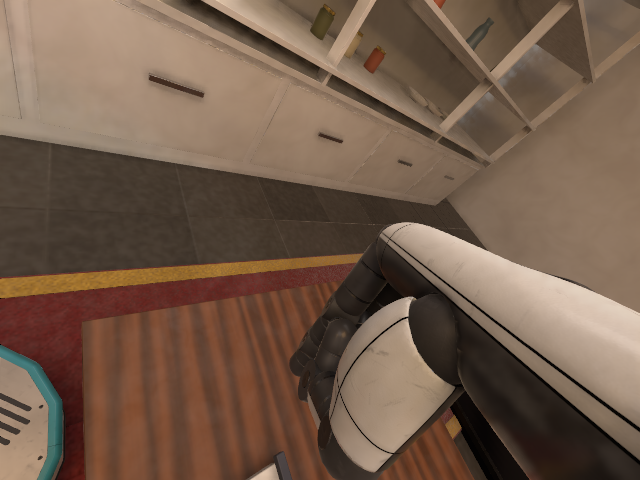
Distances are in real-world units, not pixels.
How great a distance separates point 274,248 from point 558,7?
2.823 m

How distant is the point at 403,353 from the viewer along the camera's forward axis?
0.094m

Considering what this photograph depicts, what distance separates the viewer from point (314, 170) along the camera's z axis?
7.997 ft

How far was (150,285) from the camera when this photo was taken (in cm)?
125.7

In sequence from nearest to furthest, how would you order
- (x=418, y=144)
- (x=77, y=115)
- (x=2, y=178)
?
1. (x=2, y=178)
2. (x=77, y=115)
3. (x=418, y=144)

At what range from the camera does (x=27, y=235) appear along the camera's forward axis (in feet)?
3.693

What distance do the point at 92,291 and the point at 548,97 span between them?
552.2 centimetres

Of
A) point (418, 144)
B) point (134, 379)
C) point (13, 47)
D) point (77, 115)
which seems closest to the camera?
point (134, 379)

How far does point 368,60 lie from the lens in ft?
7.502

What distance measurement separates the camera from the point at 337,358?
0.163 meters

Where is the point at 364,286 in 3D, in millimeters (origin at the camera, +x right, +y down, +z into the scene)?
(29, 30, 177)

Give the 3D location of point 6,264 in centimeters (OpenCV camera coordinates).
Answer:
(-119.4, 9.3, 103.5)

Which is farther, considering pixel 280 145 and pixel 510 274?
pixel 280 145

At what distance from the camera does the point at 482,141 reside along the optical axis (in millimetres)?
4523

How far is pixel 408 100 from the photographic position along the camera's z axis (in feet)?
8.625

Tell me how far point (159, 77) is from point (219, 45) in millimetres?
338

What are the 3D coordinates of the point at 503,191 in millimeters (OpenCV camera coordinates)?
(2912, -770, 4309)

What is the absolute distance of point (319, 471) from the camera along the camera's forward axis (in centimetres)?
47.9

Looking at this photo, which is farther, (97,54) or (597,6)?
(597,6)

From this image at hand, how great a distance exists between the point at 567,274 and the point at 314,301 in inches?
181.52

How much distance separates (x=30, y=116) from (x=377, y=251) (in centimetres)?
190.4

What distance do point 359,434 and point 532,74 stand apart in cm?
561.7

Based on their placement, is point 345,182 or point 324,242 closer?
point 324,242
